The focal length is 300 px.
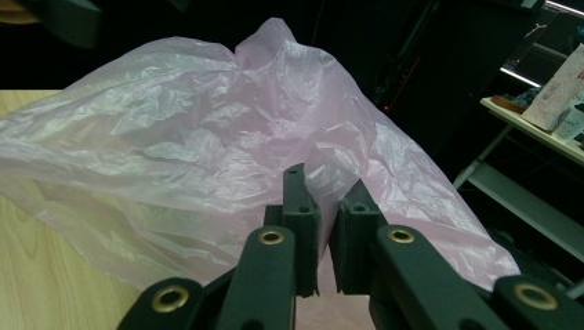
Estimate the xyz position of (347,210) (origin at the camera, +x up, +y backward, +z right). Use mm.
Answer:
(-12, -79, 14)

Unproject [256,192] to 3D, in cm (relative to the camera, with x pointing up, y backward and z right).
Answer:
(-1.1, -12.4, -1.5)

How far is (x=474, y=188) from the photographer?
74.48 inches

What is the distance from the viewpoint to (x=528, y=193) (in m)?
1.62

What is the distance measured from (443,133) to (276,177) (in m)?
1.69

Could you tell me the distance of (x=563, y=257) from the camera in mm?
1659

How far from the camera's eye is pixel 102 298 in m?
0.28

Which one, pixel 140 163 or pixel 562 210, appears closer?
pixel 140 163

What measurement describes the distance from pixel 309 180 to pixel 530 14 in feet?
5.71

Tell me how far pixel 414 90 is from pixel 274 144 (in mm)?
1923

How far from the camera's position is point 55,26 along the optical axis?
0.431 ft

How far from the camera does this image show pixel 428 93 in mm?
1735

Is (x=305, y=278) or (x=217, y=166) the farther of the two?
(x=217, y=166)

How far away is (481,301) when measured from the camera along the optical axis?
4.9 centimetres

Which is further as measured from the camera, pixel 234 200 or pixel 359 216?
pixel 234 200

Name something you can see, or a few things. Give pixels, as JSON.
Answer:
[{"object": "pink film", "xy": [207, 137]}]

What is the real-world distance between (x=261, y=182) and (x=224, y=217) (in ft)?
0.07

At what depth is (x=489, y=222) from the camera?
189.2 centimetres
